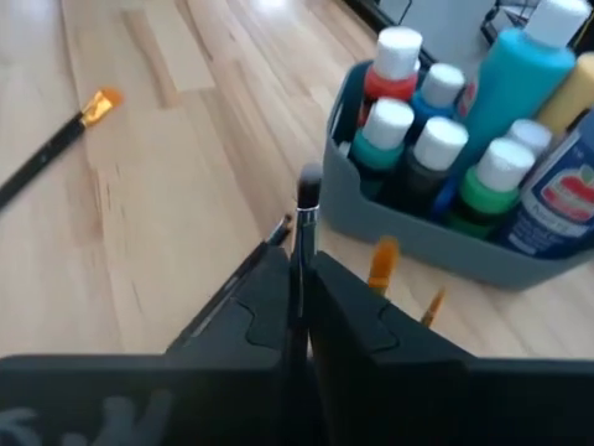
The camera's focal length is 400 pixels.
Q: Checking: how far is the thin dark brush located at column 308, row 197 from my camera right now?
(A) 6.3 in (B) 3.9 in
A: B
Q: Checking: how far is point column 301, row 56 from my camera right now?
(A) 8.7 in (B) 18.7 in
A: B
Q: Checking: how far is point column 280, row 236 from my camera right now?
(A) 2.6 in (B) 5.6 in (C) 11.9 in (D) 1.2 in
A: C
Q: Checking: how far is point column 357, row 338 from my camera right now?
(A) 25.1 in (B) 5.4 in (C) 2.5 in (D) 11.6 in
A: C
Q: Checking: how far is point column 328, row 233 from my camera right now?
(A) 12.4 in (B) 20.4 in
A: A
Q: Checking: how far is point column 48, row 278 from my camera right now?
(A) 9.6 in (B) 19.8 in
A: A
